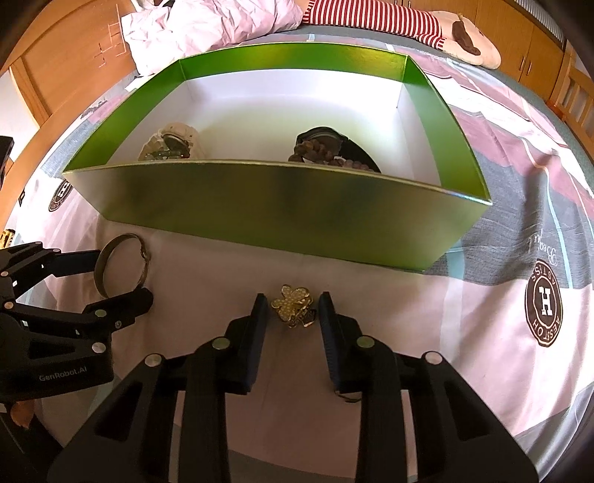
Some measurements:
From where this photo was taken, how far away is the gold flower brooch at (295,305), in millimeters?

116 millimeters

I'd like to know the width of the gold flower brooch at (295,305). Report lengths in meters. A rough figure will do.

0.02 meters

